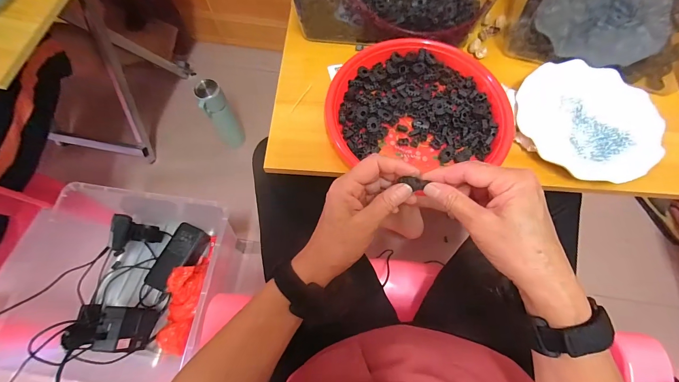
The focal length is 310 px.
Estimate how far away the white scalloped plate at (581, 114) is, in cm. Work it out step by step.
Opposite edges: (516, 121), (665, 121)
Physical size ≈ 20.2 cm
Size in the image = 665 − 516 = 149 px
Depth = focal length × physical size / size in the image = 310 × 20.2 / 149 = 42.0 cm
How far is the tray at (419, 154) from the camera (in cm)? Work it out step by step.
Opposite edges: (324, 106), (511, 106)
Physical size ≈ 25.6 cm
Size in the image = 511 − 324 = 187 px
Depth = focal length × physical size / size in the image = 310 × 25.6 / 187 = 42.4 cm
